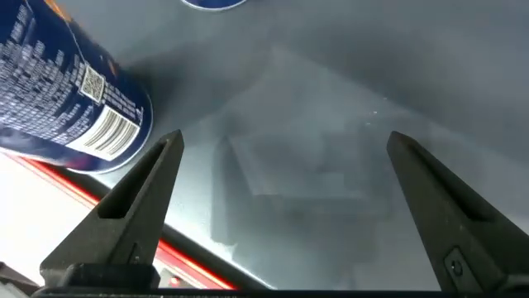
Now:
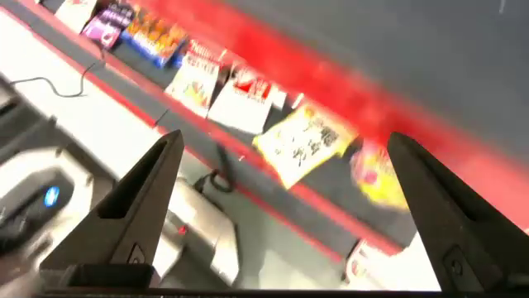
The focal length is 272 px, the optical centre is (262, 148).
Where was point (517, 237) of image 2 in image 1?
on the gripper
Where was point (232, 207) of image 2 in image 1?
hidden
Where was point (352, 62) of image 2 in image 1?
out of view
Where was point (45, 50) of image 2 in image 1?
out of view
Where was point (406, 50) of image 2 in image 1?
out of view
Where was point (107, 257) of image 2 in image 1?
on the gripper
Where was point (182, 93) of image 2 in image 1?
hidden
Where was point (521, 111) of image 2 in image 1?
out of view
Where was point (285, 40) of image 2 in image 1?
out of view
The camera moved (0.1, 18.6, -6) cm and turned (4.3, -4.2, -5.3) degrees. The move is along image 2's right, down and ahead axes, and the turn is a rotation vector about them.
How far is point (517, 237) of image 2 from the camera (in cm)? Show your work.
Match in image 1: it moves with the camera, so can't triangulate
Estimated depth ≈ 7.0 cm
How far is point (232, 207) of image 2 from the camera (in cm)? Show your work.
Match in image 1: hidden, so can't triangulate
Estimated depth ≈ 103.6 cm
